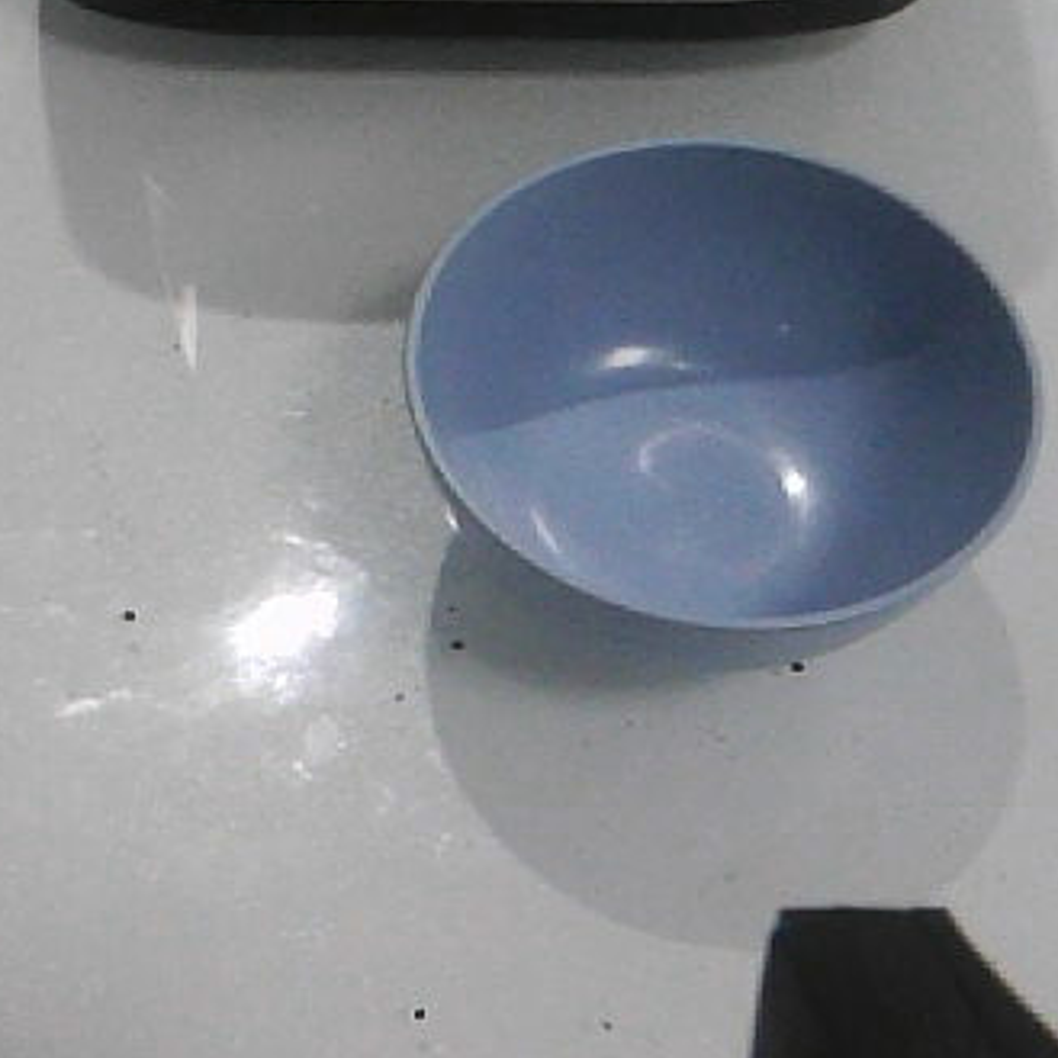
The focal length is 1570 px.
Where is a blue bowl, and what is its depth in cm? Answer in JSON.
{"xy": [718, 381], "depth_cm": 40.0}
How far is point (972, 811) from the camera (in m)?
0.347
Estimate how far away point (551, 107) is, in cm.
46.3
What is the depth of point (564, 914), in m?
0.336
